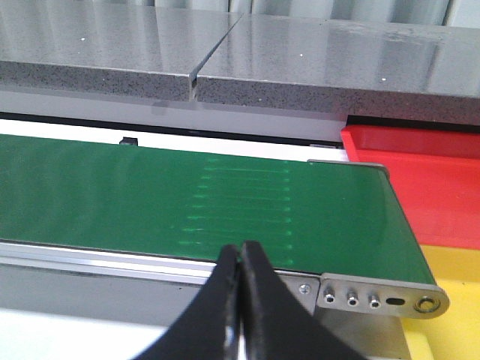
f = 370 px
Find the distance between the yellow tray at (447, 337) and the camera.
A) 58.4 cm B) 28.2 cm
B
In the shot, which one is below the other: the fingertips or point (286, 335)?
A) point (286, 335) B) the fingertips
A
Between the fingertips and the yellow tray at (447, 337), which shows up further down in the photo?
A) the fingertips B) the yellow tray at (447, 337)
B
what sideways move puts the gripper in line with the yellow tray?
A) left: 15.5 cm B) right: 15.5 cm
B
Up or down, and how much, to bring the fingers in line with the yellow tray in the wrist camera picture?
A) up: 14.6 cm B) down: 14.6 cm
B
